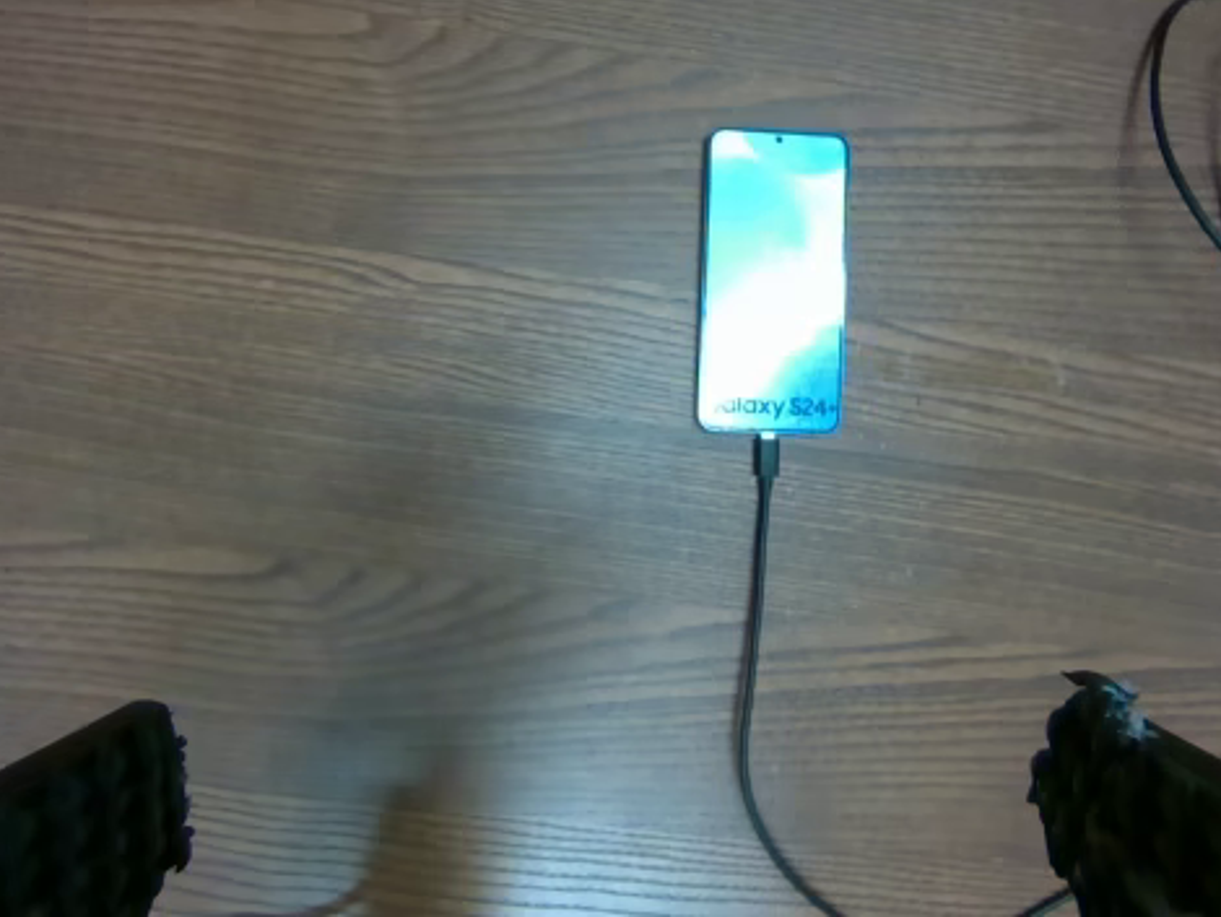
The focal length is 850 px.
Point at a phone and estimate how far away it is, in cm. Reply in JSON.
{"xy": [775, 185], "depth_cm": 43.9}
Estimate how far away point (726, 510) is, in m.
0.446
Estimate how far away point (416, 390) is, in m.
0.435
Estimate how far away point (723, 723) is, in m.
0.446
